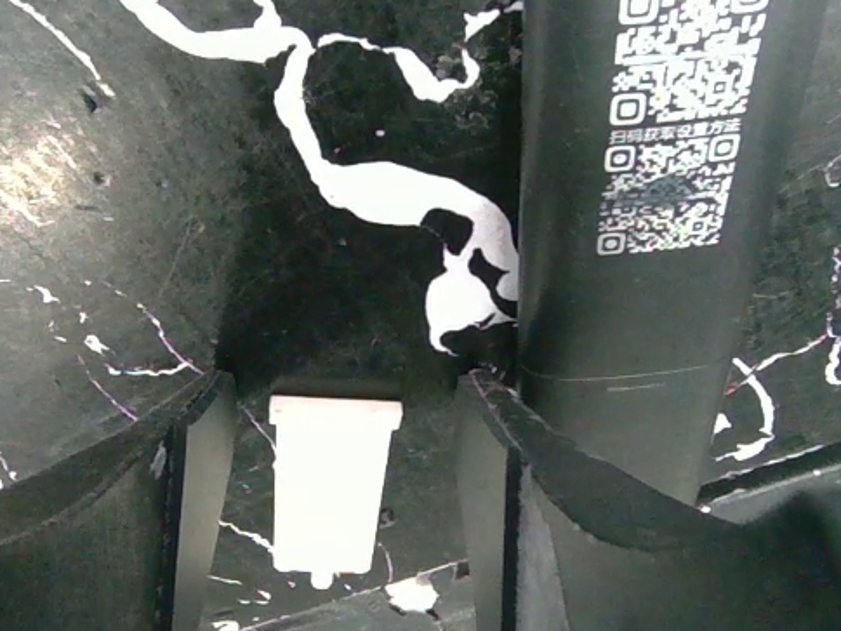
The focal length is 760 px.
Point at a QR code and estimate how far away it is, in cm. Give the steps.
Pixel: (688, 40)
Endpoints: (610, 106), (740, 119)
Size in pixels = sqrt((740 - 610)^2 + (119 - 106)^2) = 131 px
Physical size: about 1.8 cm
Distance = focal length * physical size / size in pixels = 760 * 1.8 / 131 = 10.4 cm
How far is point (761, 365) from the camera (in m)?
0.154
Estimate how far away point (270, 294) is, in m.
0.138
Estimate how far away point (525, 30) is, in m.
0.102
